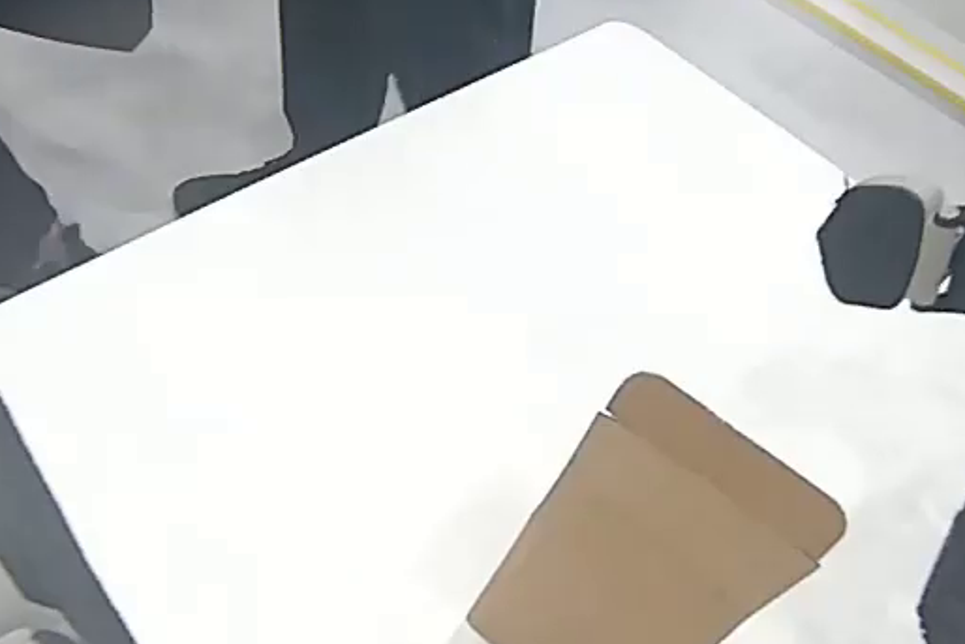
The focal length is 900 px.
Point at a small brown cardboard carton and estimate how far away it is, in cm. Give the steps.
Position in the image: (667, 530)
Opposite edges: (553, 491), (735, 630)
Span in the image = √((735 − 553)² + (630 − 491)²) = 229 px
True span ≈ 7.8 cm
Distance = focal length × true span ÷ span in the image = 900 × 7.8 ÷ 229 = 30.7 cm
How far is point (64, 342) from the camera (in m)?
0.399
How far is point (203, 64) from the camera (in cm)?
162.6
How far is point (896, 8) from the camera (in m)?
3.030
